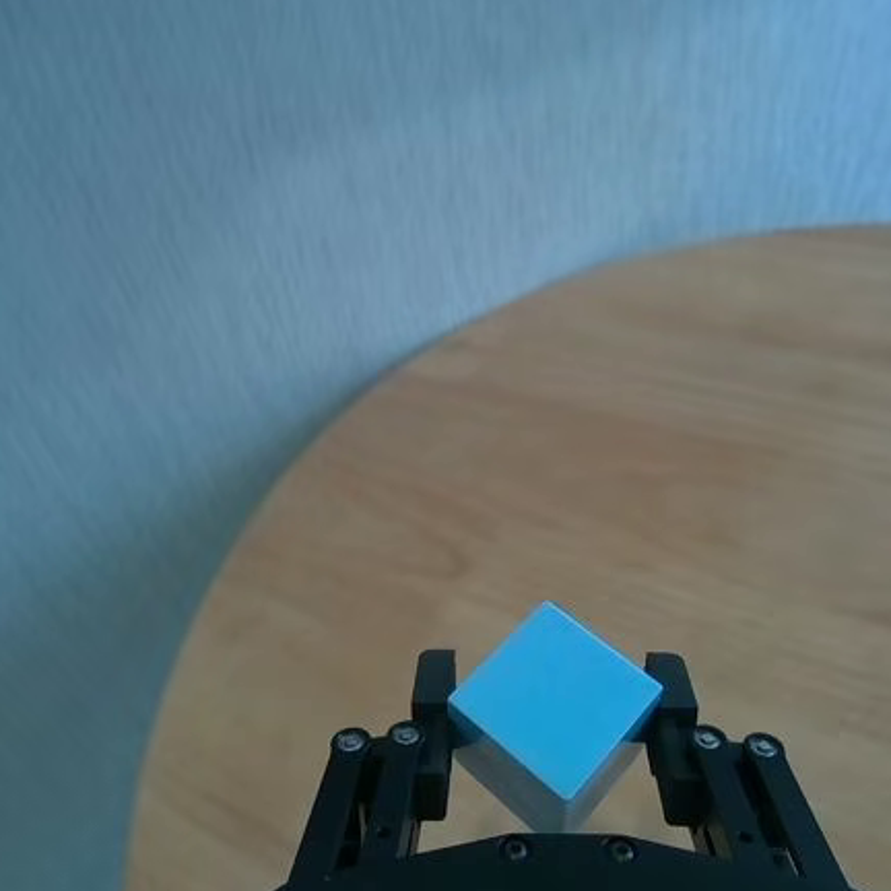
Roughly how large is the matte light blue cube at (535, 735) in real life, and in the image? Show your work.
Actual size: about 3.8 cm
Edge pixels: (493, 790), (605, 645)
Apparent size = sqrt((605 - 493)^2 + (790 - 645)^2) = 183 px
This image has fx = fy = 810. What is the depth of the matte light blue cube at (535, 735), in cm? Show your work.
Distance from the camera = focal length * actual size / apparent size = 810 * 3.8 / 183 = 16.8 cm
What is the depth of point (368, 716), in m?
0.284
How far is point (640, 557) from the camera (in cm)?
32.1
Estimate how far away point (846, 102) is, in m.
0.545
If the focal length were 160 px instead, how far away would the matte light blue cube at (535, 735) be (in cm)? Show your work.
Distance from the camera = focal length * actual size / apparent size = 160 * 3.8 / 183 = 3.3 cm
